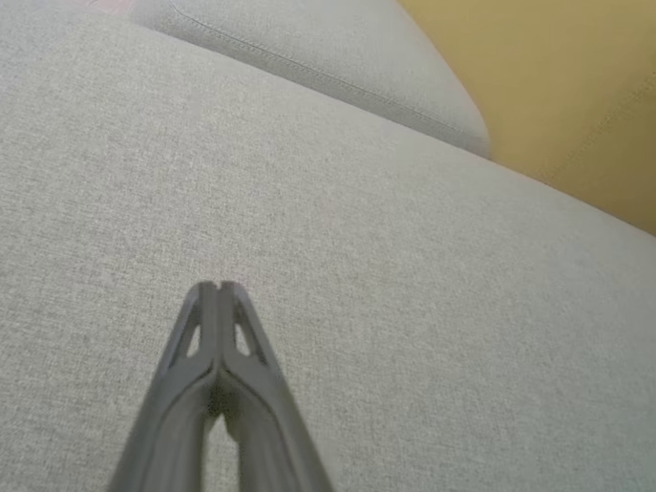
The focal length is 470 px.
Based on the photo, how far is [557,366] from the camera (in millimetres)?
312

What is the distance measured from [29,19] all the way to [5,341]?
27.2 centimetres

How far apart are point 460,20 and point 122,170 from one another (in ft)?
3.199

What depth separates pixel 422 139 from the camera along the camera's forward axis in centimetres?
50.8

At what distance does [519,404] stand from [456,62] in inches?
33.78

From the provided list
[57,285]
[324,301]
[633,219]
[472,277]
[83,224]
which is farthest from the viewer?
[633,219]

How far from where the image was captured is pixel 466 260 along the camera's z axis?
340 mm

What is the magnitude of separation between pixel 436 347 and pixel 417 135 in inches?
11.79

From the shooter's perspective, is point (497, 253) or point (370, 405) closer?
point (370, 405)

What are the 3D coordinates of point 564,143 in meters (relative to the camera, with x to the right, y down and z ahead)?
(0.329, -0.145, 0.755)

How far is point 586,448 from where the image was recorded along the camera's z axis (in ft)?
0.918

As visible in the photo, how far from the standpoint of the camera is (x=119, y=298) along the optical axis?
0.184 m

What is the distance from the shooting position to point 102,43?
32.5 cm

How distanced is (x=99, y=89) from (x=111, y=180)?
9.0 centimetres

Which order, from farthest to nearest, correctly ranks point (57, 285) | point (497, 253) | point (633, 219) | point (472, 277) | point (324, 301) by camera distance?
point (633, 219) > point (497, 253) > point (472, 277) > point (324, 301) > point (57, 285)

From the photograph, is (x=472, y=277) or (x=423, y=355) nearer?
(x=423, y=355)

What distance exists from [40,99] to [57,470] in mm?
205

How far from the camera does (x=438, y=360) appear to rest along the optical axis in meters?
0.261

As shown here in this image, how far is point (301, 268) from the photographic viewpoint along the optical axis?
0.252 metres

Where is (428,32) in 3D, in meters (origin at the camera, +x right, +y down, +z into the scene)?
(0.216, -0.475, 1.119)

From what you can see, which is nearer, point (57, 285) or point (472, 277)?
point (57, 285)

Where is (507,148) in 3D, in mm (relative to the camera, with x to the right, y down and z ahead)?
(276, -154, 820)

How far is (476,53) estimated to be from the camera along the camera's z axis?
0.954 meters
